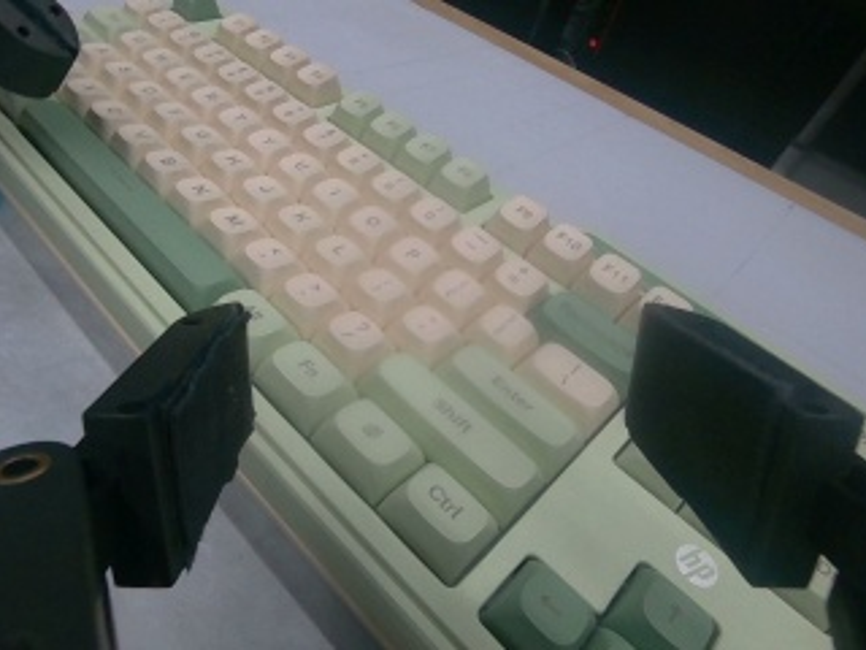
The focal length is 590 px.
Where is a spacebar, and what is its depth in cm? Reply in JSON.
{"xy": [185, 264], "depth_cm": 16.4}
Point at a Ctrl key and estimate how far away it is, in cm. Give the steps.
Position in the image: (431, 513)
Endpoints: (403, 485), (474, 556)
Span in pixels = sqrt((474 - 403)^2 + (556 - 485)^2) = 100 px
Physical span: about 2.1 cm
Depth = focal length * physical span / span in pixels = 590 * 2.1 / 100 = 12.4 cm
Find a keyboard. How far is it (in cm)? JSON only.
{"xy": [217, 180], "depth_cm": 19.9}
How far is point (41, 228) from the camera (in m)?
0.19
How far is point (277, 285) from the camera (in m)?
0.17
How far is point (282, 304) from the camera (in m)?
0.16
